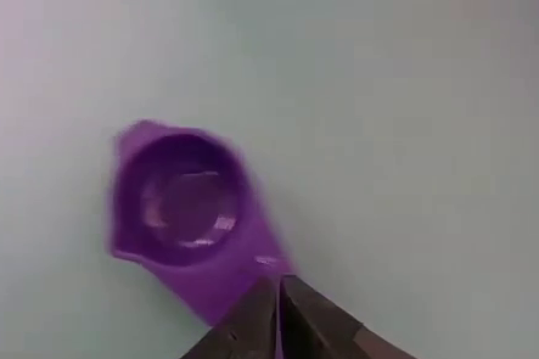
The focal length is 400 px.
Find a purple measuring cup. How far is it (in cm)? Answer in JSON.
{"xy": [192, 231], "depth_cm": 15.3}
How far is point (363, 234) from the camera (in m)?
0.161
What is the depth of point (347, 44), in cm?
17.1
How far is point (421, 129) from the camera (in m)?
0.166
